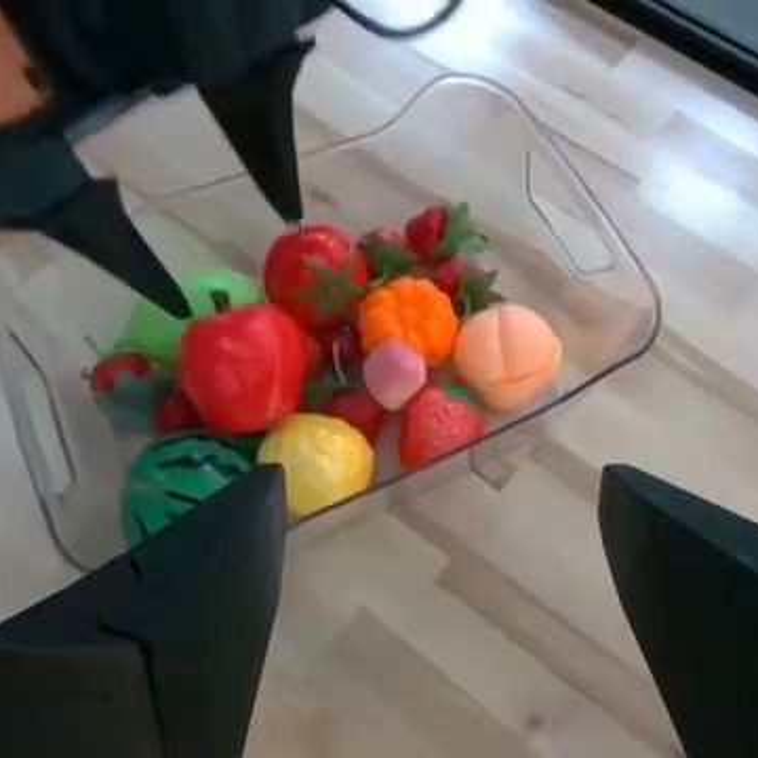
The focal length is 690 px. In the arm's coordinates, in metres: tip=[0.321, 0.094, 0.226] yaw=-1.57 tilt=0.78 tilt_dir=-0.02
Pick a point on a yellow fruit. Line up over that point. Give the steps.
Yellow fruit: at (312, 445)
Spot straight below the gripper: (411, 619)
Offset right in the image ≈ -0.045 m
Offset up in the image ≈ 0.070 m
Image right, in the arm's axes = (cos(yaw), sin(yaw)) = (cos(-1.57), sin(-1.57)) = (0.001, -1.000)
Image up, in the arm's axes = (-sin(yaw), cos(yaw)) = (1.000, 0.001)
Move = offset right * image right + offset up * image up = -0.045 * (0.001, -1.000) + 0.070 * (1.000, 0.001) = (0.070, 0.045) m
New position = tip + move = (0.321, 0.094) + (0.070, 0.045) = (0.391, 0.139) m
Distance to move = sqrt(0.070^2 + 0.045^2) = 0.083 m
Lined up before the move (within 0.02 m)? 0.083 >= 0.02, so no
